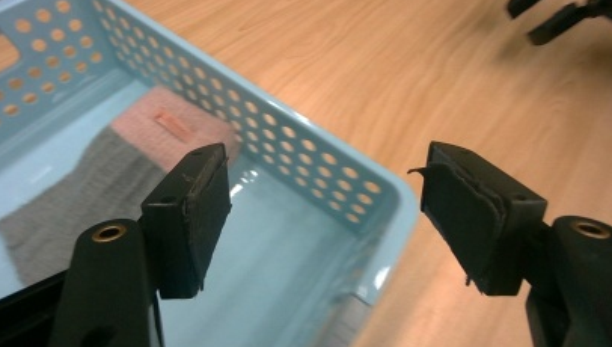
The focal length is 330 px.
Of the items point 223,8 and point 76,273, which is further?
point 223,8

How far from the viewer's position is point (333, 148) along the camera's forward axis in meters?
0.185

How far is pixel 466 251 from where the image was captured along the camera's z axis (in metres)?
0.083

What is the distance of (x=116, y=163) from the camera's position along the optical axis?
23.2cm

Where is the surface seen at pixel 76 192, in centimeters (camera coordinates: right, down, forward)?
(-17.1, 1.4, 24.0)

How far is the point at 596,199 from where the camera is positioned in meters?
0.280

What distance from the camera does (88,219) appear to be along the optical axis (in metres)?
0.232

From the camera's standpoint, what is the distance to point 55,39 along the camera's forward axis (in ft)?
0.807

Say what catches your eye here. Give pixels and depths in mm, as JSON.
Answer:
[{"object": "cloth", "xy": [98, 172], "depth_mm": 236}]

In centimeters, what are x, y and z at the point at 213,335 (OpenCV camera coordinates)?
(-5.9, 10.4, 20.9)

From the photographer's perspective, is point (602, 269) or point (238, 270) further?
point (238, 270)

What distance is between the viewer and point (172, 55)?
22.5cm

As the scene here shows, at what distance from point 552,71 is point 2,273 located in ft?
1.703

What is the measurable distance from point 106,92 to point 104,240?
27.2 centimetres

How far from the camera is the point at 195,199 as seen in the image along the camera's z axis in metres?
0.076

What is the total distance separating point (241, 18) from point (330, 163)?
0.239 meters

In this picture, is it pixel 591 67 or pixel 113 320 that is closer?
pixel 113 320

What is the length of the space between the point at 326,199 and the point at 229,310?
0.098m
